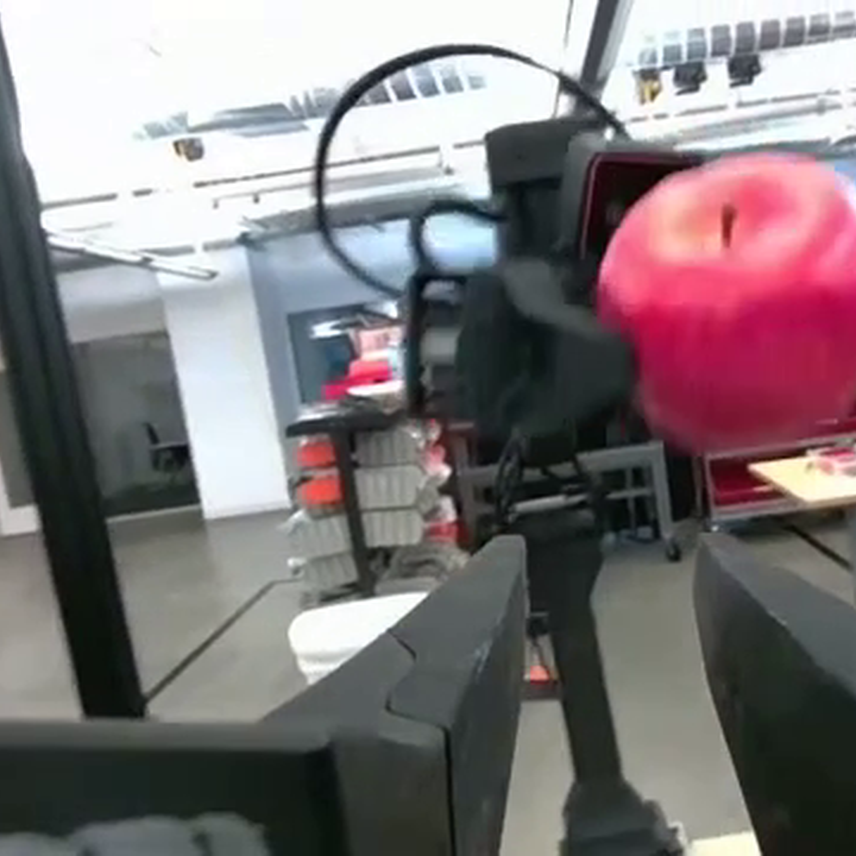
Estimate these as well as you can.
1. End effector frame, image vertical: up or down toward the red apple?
Up
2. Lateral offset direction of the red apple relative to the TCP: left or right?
Right
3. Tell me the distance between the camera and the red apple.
19.8 centimetres
